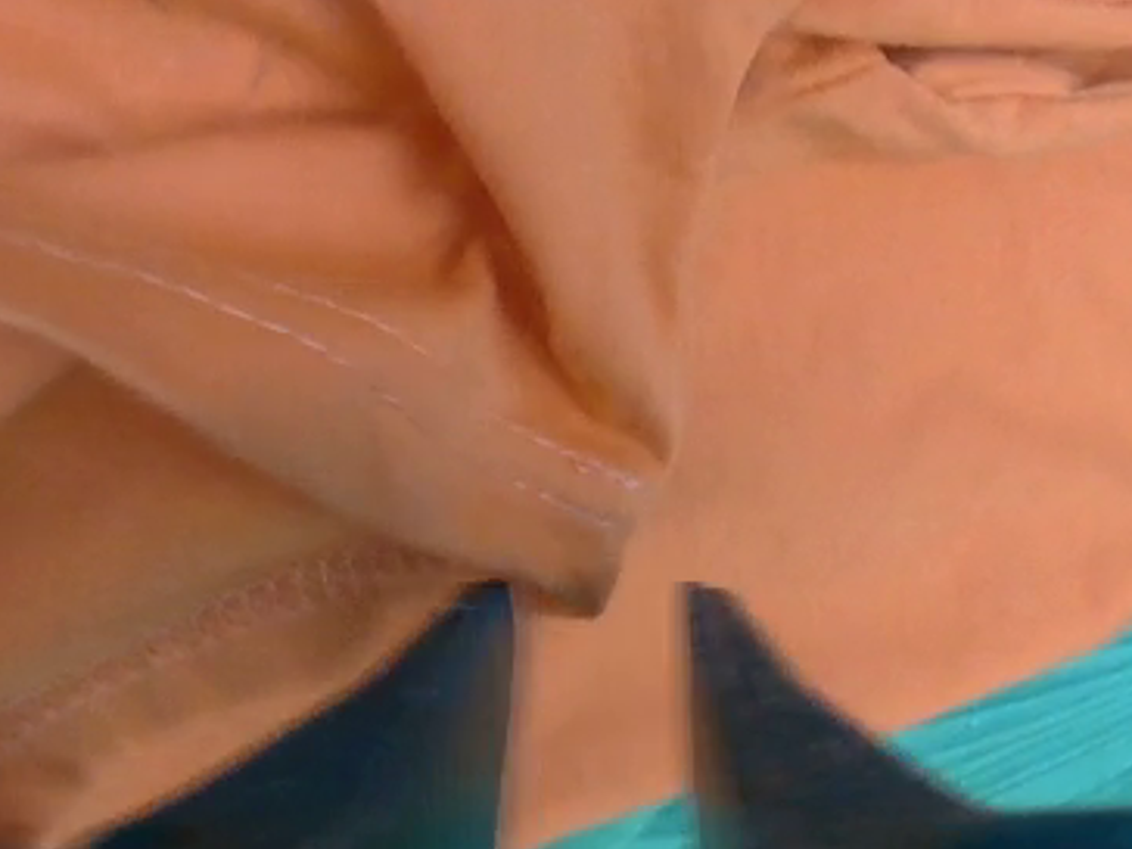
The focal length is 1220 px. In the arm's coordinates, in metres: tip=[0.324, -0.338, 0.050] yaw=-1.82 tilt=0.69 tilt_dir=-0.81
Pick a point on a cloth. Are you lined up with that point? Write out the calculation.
Cloth: pixel (987, 191)
Going straight down, the gripper lands at: (551, 559)
Gap right in the image ≈ 0.076 m
Gap up in the image ≈ 0.045 m
Image right, in the arm's axes = (cos(yaw), sin(yaw)) = (cos(-1.82), sin(-1.82)) = (-0.247, -0.969)
Image up, in the arm's axes = (-sin(yaw), cos(yaw)) = (0.969, -0.247)
Move = gap right × image right + gap up × image up = 0.076 × (-0.247, -0.969) + 0.045 × (0.969, -0.247) = (0.025, -0.085) m
Target = tip + move = (0.324, -0.338) + (0.025, -0.085) = (0.349, -0.423) m
Distance to move = √(0.025² + (-0.085)²) = 0.089 m
Lined up (within 0.02 m)? 0.089 ≥ 0.02, so no
